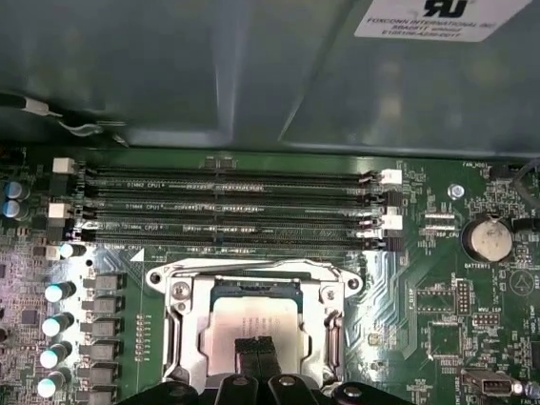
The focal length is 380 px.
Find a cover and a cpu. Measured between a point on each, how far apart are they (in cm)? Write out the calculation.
Cover: at (255, 276), depth ≈ 17.8 cm
Cpu: at (245, 318), depth ≈ 17.0 cm
Gap across the image ≈ 1.8 cm
Depth gap = 17.8 - 17.0 = 0.8 cm
Distance = √(gap across the image² + depth gap²) = √(1.8² + 0.8²) = 2.0 cm
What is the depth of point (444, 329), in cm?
18.1
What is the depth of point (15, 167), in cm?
18.3
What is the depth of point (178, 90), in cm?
12.6
